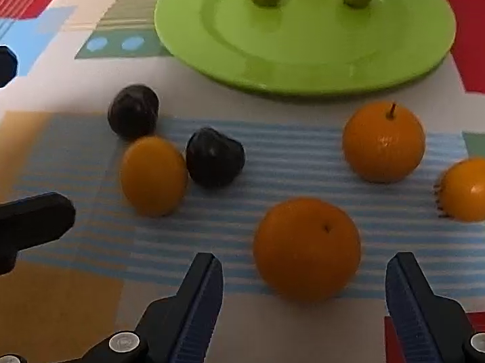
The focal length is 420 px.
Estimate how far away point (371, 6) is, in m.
0.311
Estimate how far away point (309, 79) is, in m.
0.231
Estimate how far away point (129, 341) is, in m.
0.075
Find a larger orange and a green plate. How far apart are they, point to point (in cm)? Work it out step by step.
Larger orange: pixel (307, 246), depth ≈ 14.6 cm
Green plate: pixel (311, 44), depth ≈ 27.5 cm
Offset in the image plane ≈ 10.6 cm
Depth offset = 27.5 − 14.6 = 12.9 cm
Distance = √(offset in the image plane² + depth offset²) = √(10.6² + 12.9²) = 16.7 cm
